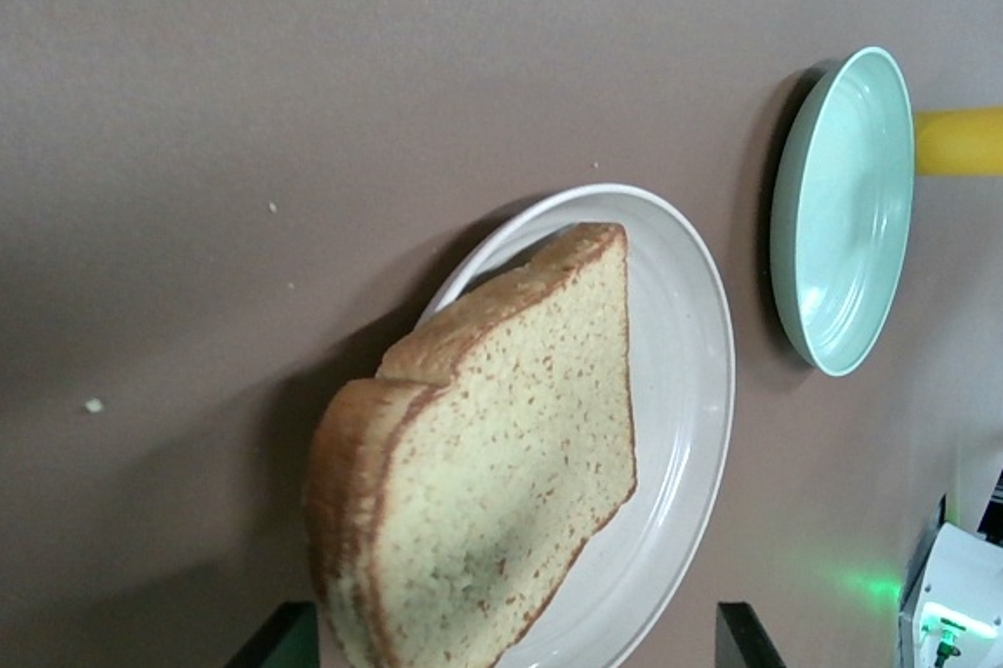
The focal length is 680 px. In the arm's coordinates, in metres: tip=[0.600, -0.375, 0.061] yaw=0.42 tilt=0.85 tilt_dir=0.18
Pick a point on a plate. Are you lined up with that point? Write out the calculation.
Plate: pixel (847, 162)
Spot straight below the gripper: (455, 577)
Error right in the image ~ 0.367 m
Error up in the image ~ 0.109 m
Image right, in the arm's axes = (cos(yaw), sin(yaw)) = (cos(0.42), sin(0.42)) = (0.913, 0.408)
Image up, in the arm's axes = (-sin(yaw), cos(yaw)) = (-0.408, 0.913)
Move = error right * image right + error up * image up = 0.367 * (0.913, 0.408) + 0.109 * (-0.408, 0.913) = (0.291, 0.249) m
Target = tip + move = (0.600, -0.375) + (0.291, 0.249) = (0.891, -0.126) m
Distance to move = sqrt(0.291**2 + 0.249**2) = 0.383 m
Lined up (within 0.02 m)? 0.383 >= 0.02, so no
